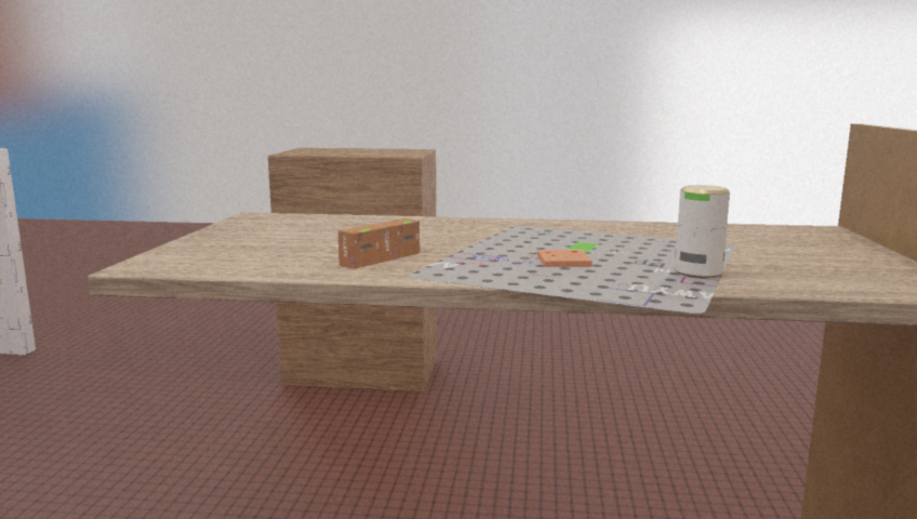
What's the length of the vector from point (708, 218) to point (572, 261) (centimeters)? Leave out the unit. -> 19.8
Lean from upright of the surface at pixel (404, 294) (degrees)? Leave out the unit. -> 0
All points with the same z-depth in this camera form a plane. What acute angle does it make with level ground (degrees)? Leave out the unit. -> 77
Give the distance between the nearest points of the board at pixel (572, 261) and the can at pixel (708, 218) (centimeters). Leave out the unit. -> 11.5
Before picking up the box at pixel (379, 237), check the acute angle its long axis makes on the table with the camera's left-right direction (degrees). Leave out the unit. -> 49
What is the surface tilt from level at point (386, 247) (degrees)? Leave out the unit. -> 90
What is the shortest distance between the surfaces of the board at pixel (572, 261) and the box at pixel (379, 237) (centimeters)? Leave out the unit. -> 18.5
